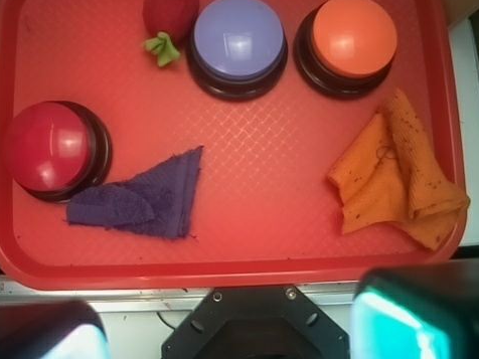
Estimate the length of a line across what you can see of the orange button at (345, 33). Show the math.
Physical size ≈ 7.0 cm
Edge pixels: (313, 23), (394, 50)
Apparent size = √((394 - 313)² + (50 - 23)²) = 85 px
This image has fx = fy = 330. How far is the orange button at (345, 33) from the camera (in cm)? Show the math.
Depth = focal length · physical size / apparent size = 330 · 7.0 / 85 = 27.2 cm
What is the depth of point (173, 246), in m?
0.284
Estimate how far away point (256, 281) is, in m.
0.268
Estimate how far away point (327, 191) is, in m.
0.289
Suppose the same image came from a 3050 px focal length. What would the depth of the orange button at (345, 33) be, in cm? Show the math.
Depth = focal length · physical size / apparent size = 3050 · 7.0 / 85 = 251.2 cm
